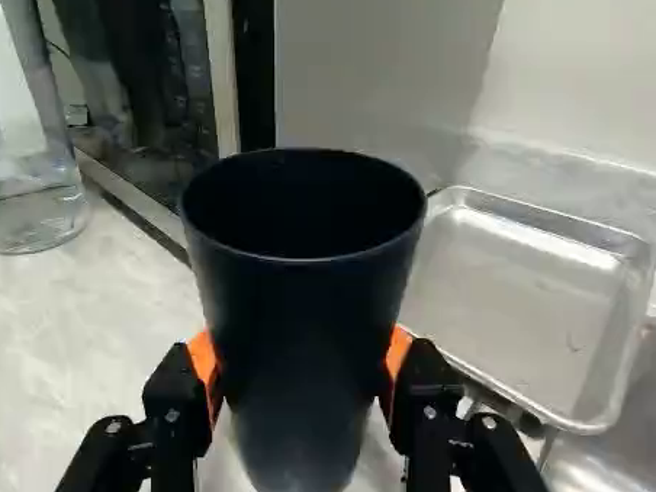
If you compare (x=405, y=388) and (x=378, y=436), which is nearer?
(x=405, y=388)

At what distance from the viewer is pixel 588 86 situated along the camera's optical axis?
1.423 ft

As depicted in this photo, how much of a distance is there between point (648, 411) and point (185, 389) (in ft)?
1.480

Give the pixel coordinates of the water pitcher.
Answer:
[37, 186]

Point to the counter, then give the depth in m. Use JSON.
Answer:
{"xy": [83, 338], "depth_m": 0.259}

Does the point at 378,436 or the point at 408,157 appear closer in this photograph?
the point at 378,436

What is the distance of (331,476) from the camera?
0.143 meters

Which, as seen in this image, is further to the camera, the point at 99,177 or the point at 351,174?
the point at 99,177

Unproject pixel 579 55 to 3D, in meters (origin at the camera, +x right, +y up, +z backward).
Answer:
(0.288, 0.218, -0.429)

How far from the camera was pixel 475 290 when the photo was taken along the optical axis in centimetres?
34.3

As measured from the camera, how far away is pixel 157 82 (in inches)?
9.86

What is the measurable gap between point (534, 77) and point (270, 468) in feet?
1.730

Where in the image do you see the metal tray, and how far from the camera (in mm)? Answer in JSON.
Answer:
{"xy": [517, 301], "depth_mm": 333}

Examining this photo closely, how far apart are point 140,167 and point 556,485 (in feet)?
1.785

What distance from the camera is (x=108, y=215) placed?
42.7 centimetres

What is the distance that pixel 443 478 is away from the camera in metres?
0.100

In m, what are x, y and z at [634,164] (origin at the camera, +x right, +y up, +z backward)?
(0.346, 0.091, -0.419)

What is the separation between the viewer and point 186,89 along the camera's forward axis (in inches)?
8.91

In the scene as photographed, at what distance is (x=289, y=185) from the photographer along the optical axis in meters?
0.139

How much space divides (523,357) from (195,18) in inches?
12.53
